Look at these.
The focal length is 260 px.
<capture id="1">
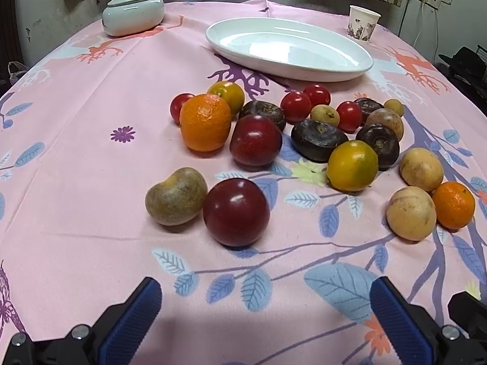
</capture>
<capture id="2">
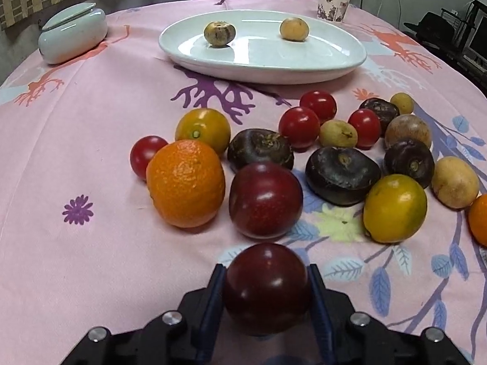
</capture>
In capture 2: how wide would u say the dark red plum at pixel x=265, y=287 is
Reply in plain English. Edge to edge, the dark red plum at pixel x=265, y=287 spans 3.5 cm.
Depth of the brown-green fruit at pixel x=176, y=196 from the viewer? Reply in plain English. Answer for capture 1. The z-distance from the camera to the brown-green fruit at pixel x=176, y=196 is 13.7 cm.
